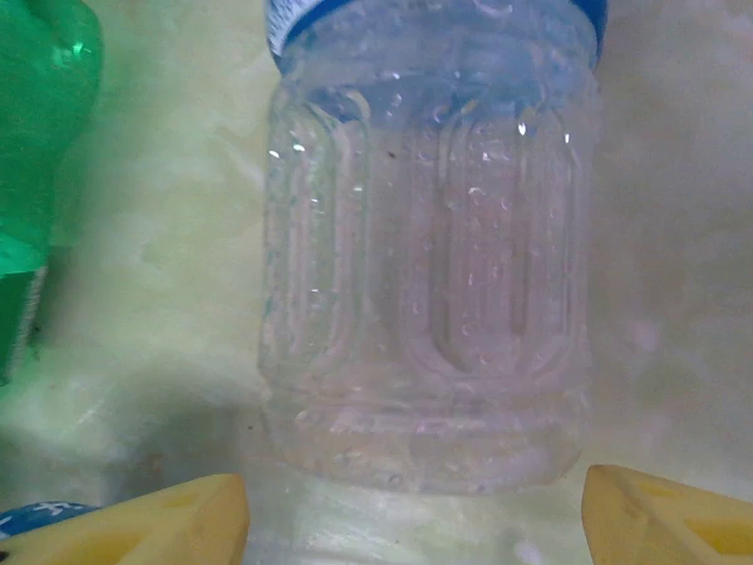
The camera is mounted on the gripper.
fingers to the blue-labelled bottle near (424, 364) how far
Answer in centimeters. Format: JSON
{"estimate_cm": 3.6}
